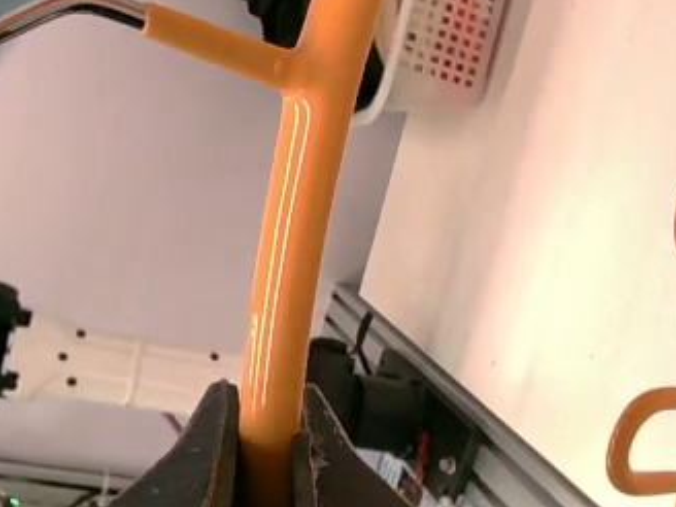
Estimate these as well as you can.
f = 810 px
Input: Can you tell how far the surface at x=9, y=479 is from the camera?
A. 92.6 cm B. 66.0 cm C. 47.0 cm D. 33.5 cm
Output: A
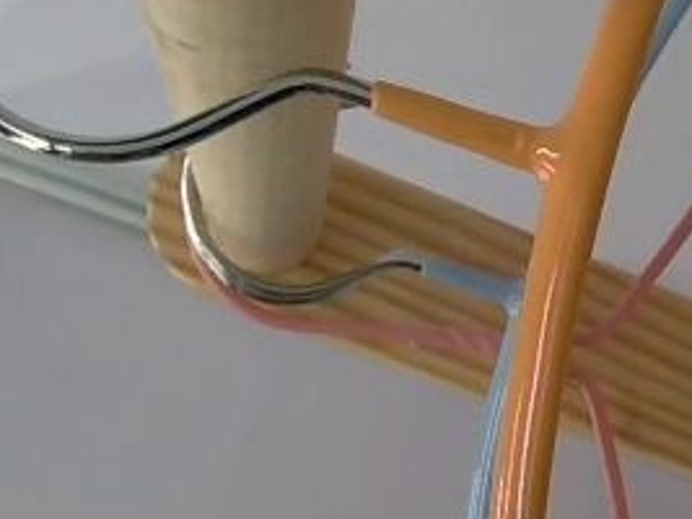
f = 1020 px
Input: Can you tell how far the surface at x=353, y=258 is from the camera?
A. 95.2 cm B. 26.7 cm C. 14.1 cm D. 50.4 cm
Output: B
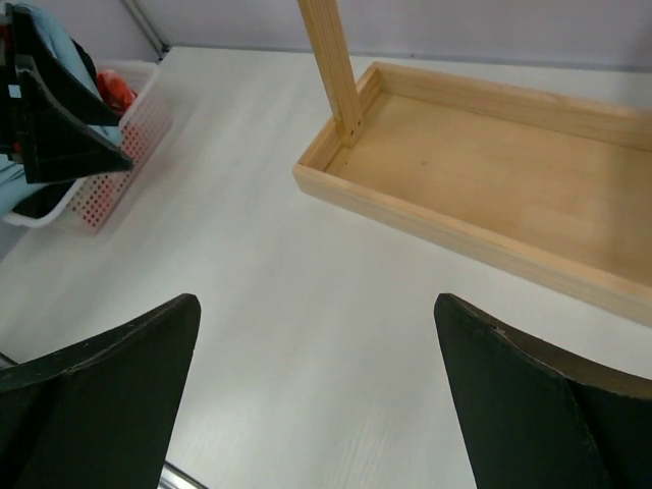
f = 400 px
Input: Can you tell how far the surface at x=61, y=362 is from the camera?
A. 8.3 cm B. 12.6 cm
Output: A
